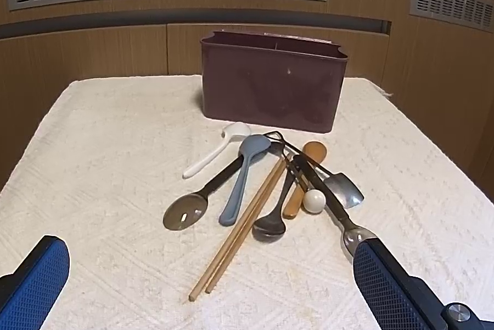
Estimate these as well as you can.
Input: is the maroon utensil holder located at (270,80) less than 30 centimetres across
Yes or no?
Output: Yes.
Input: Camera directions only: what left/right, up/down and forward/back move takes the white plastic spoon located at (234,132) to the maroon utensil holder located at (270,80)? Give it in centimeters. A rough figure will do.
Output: Right: 5 centimetres, then up: 6 centimetres, then back: 0 centimetres.
